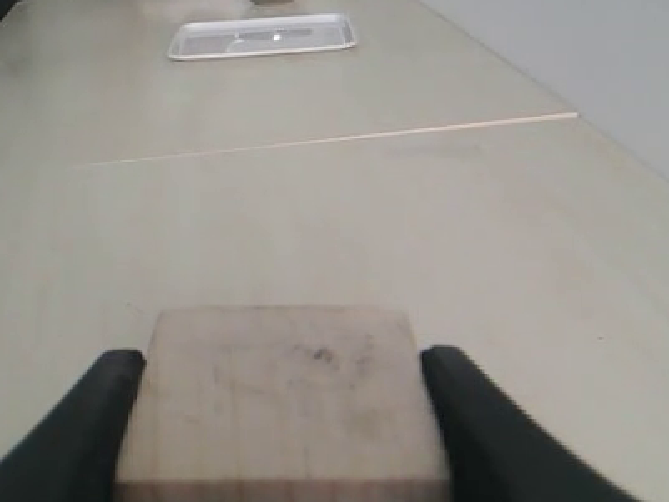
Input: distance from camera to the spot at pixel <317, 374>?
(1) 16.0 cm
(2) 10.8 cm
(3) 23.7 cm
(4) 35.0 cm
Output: 2
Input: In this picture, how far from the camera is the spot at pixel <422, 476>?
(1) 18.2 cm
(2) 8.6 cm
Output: 2
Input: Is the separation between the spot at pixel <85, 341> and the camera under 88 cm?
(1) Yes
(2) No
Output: 1
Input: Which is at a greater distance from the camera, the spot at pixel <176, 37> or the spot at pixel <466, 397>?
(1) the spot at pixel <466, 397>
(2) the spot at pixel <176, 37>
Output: 2
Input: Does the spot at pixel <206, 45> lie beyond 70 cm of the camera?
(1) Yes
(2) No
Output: 1
